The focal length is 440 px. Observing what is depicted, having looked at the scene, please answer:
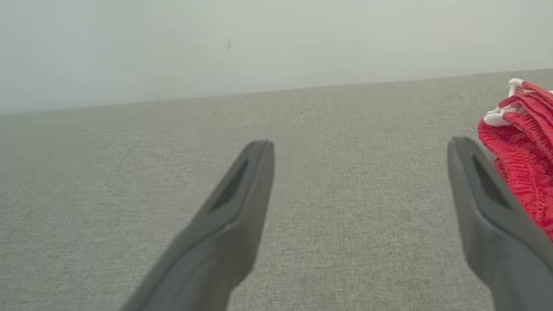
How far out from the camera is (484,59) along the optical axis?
0.59m

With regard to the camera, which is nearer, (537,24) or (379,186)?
(379,186)

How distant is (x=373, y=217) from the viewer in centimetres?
28.3

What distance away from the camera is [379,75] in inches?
24.57

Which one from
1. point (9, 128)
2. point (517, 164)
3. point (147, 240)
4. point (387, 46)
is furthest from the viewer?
point (387, 46)

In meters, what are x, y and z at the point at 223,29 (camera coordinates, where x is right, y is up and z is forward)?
(-0.069, 0.173, 0.620)

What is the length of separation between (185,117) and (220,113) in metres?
0.03

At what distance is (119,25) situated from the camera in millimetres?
637

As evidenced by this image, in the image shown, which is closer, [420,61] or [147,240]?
[147,240]

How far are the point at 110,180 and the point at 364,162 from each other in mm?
193

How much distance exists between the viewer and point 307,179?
1.067ft

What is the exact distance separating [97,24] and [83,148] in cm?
29.2

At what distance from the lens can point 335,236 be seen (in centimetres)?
27.5

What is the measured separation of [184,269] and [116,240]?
0.815 ft

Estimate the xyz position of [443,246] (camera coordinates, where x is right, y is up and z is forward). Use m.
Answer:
(0.101, -0.056, 0.254)

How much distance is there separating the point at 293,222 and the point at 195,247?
0.706 ft

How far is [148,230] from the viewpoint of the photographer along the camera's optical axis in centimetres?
30.9

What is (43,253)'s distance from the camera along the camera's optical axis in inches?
12.17

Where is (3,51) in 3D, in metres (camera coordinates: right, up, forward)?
(-0.369, 0.144, 0.681)

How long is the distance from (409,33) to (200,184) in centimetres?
39.2

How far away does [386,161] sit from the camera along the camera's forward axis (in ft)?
1.08

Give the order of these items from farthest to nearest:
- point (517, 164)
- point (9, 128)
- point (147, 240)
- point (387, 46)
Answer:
point (387, 46), point (9, 128), point (147, 240), point (517, 164)

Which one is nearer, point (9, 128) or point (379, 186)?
point (379, 186)
